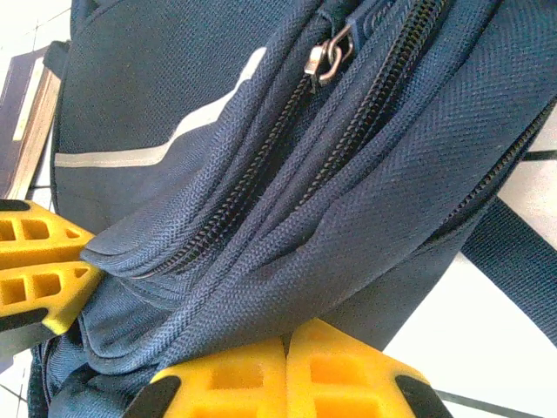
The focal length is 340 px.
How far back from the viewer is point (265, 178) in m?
0.090

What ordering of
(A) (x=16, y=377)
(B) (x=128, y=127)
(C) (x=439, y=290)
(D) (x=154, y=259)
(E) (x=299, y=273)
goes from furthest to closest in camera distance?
(A) (x=16, y=377) → (B) (x=128, y=127) → (C) (x=439, y=290) → (D) (x=154, y=259) → (E) (x=299, y=273)

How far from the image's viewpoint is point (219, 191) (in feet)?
0.283

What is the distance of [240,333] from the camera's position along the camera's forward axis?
0.069 metres

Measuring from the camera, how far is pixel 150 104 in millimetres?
172

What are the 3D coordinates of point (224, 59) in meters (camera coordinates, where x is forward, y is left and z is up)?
(0.146, 0.023, 0.065)

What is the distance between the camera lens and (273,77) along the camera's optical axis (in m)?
0.084

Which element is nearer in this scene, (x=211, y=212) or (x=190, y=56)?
(x=211, y=212)

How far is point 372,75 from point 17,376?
1.348ft

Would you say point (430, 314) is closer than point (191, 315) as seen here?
No

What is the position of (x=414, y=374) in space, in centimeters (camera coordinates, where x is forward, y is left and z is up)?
(6.4, -2.6, -3.0)

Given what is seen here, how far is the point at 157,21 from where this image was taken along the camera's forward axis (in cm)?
17.4

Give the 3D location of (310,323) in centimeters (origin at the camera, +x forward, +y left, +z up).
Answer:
(8.6, -0.8, -2.8)

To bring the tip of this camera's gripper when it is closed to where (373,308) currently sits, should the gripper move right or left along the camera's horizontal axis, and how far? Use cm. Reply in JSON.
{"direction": "right", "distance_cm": 2.7}

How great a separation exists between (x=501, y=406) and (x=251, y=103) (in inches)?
5.69

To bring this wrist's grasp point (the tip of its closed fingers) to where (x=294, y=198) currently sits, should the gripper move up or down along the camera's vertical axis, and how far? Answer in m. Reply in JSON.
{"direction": "up", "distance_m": 0.037}

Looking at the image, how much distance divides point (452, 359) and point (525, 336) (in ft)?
0.093

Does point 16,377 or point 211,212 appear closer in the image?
point 211,212

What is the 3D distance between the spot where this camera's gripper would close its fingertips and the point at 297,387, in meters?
0.034

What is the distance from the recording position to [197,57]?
154 mm

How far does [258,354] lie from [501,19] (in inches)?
3.36

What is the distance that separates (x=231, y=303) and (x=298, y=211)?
2.4 centimetres

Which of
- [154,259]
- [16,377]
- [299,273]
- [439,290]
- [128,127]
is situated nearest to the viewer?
[299,273]

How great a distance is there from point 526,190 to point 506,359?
0.218ft

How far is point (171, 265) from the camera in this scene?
92 mm

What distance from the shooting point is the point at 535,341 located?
5.04 inches

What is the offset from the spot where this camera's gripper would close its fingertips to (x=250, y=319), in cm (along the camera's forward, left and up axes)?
(-2.4, 0.8, 1.3)
